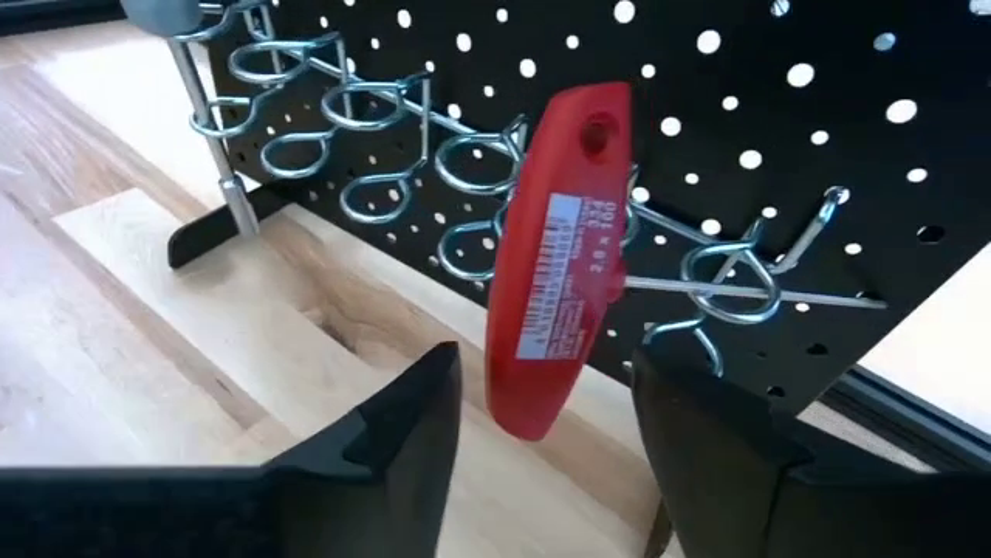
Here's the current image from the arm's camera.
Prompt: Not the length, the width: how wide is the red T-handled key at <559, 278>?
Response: Around 1.0 inches.

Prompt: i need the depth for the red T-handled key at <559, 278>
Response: Around 3.8 inches.

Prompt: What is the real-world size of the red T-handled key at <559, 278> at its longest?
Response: Around 2.9 inches.

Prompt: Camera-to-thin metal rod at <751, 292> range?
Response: Around 6.0 inches.

